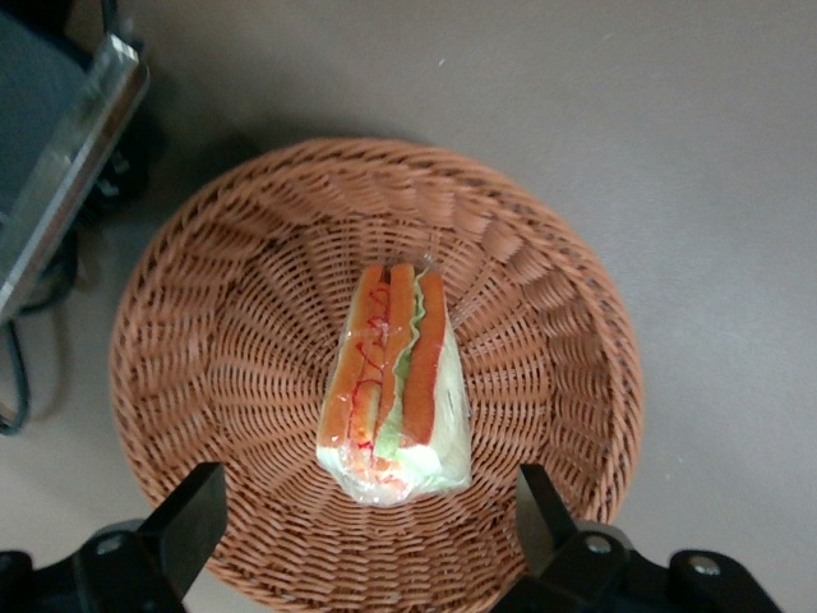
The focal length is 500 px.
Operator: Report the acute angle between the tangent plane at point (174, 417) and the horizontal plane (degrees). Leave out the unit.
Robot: 60
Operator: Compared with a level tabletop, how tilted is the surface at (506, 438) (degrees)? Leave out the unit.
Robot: 6
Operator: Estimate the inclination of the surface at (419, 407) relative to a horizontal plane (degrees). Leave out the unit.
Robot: 67
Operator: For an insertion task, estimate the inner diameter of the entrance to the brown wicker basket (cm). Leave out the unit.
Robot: 26
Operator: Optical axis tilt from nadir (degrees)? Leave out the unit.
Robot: 15
